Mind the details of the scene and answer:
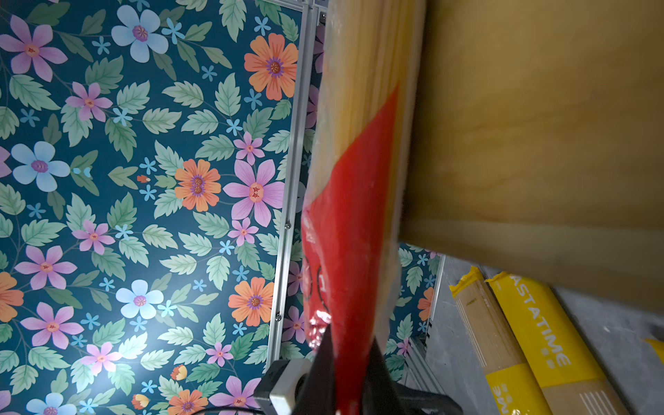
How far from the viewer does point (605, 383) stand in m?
0.264

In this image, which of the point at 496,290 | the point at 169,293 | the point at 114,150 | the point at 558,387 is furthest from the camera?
the point at 169,293

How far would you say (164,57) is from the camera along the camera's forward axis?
1.473 feet

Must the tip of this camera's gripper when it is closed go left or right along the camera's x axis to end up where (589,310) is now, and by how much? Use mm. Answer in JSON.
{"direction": "right", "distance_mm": 309}

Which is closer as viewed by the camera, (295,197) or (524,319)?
(524,319)

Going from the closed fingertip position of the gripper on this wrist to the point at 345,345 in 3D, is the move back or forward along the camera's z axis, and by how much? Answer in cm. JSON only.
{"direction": "back", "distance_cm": 2.3}

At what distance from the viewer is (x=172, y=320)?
532 mm

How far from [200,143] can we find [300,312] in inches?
17.40

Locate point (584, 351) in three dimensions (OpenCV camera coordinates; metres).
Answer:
(0.290, 0.175, 0.284)

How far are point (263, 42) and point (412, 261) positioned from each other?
608 millimetres

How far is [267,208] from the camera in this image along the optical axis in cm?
53.7

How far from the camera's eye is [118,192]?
47.1 centimetres

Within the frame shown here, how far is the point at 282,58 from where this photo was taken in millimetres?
493

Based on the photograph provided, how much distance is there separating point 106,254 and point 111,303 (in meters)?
0.106

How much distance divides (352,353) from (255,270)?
1.787 ft

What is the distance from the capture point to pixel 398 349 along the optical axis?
2.237ft

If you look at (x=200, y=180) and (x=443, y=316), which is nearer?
(x=200, y=180)

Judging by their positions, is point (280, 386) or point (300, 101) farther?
point (300, 101)

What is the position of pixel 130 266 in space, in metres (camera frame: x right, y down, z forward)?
(-0.465, 0.133, 0.497)

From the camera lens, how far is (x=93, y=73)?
430 mm

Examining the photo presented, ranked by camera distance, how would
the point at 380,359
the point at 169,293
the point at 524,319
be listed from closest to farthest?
the point at 380,359, the point at 524,319, the point at 169,293

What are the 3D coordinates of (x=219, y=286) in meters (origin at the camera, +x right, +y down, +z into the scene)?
(-0.298, 0.189, 0.542)

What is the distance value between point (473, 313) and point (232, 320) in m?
0.535

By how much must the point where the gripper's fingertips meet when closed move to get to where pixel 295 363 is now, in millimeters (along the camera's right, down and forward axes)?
(-41, 75, 95)

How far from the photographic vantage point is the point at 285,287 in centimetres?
53.7

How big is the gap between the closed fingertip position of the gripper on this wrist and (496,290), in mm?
410

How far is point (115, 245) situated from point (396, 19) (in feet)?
2.178
